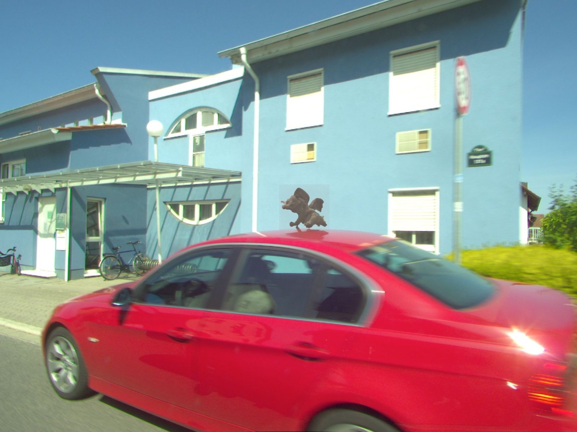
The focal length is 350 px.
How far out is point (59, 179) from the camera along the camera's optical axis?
9.45m

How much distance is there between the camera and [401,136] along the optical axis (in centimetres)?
725

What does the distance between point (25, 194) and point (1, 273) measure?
2407 millimetres

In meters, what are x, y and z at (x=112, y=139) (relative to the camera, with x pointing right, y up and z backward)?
(-5.33, 2.22, -10.78)

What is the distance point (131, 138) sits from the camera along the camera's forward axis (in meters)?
11.3

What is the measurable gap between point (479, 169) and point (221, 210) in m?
6.73

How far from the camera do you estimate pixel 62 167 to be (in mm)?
9966

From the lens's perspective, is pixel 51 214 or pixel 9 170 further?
pixel 9 170

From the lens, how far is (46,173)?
853cm

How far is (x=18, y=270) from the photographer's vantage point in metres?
10.6

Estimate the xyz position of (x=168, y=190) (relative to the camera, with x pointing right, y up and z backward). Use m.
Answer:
(-3.82, 0.78, -11.35)

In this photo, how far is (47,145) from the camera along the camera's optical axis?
10.4 metres

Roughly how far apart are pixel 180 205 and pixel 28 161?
4795 millimetres

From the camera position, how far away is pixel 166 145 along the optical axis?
11507 millimetres

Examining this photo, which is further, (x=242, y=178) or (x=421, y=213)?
(x=242, y=178)

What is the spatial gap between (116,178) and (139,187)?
3056mm

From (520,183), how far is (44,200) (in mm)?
12287

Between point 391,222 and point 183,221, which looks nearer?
point 391,222

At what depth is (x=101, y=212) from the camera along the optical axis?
10.7m

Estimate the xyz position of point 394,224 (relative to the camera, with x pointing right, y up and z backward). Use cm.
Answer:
(218, -17, -729)

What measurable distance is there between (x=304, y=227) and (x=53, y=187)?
723cm

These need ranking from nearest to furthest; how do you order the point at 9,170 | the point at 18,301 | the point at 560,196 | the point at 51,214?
the point at 18,301 < the point at 560,196 < the point at 51,214 < the point at 9,170

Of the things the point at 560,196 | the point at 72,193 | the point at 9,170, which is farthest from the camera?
the point at 9,170
